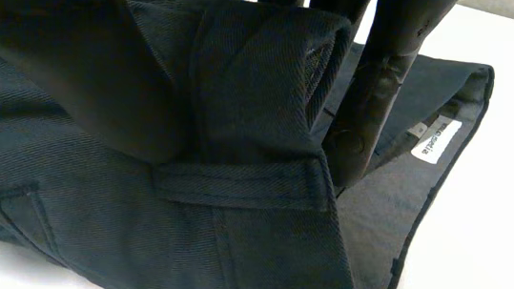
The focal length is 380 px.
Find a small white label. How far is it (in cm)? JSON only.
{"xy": [440, 134], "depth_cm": 26.4}
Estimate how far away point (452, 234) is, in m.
0.20
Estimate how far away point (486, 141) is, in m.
0.27
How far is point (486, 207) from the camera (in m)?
0.22
